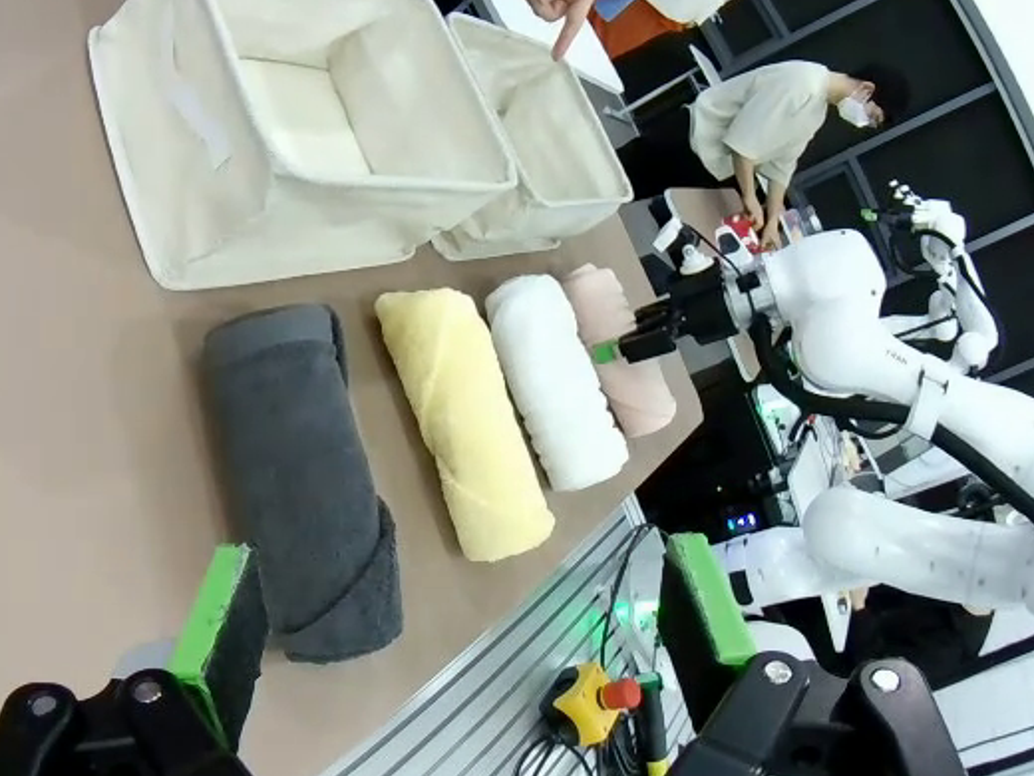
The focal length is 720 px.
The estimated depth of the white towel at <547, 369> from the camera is 66 cm.
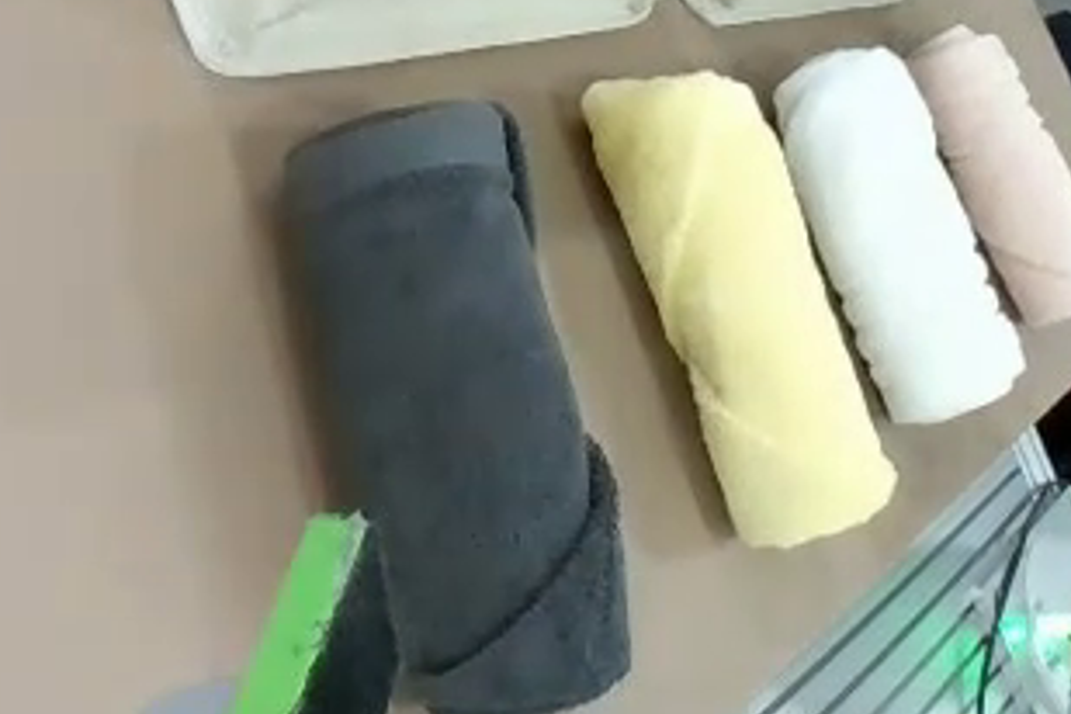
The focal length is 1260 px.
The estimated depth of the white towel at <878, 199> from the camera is 66 cm.
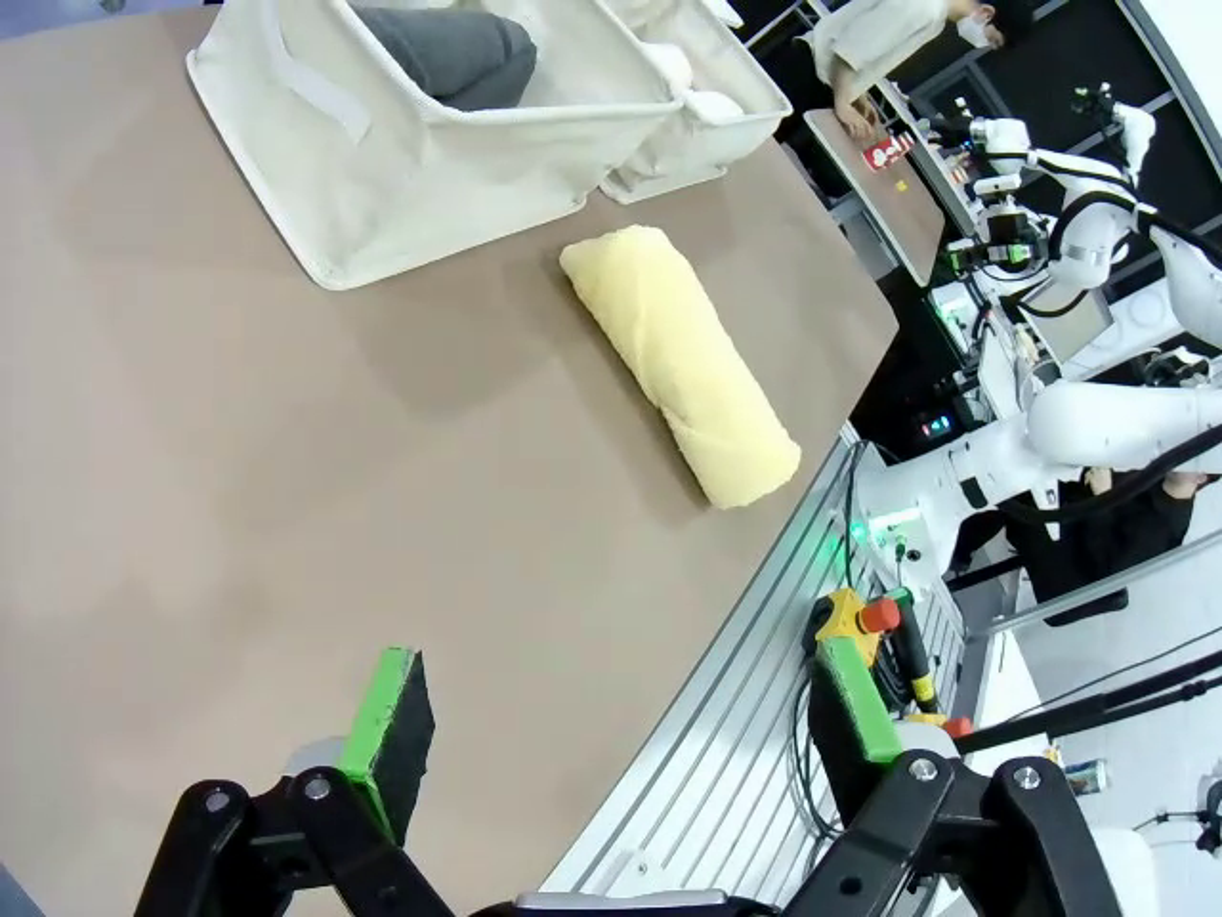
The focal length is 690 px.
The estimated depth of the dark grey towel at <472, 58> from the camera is 43 cm.
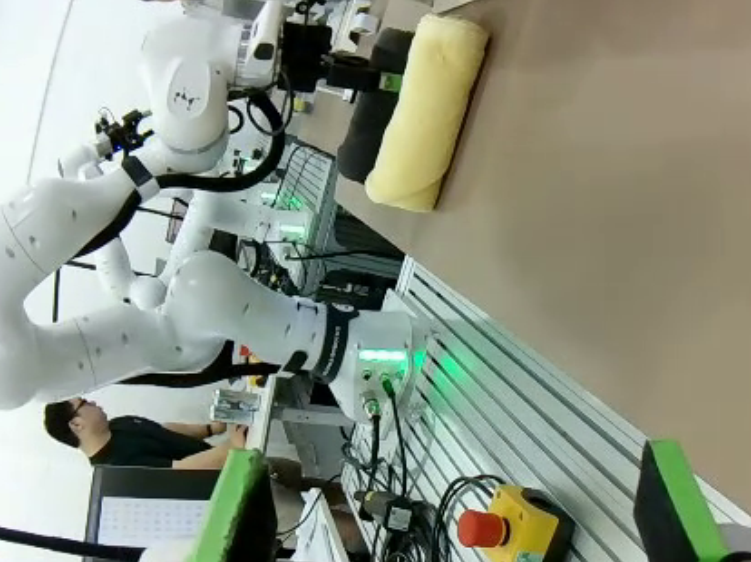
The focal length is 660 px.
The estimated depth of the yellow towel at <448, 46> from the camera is 64 cm.
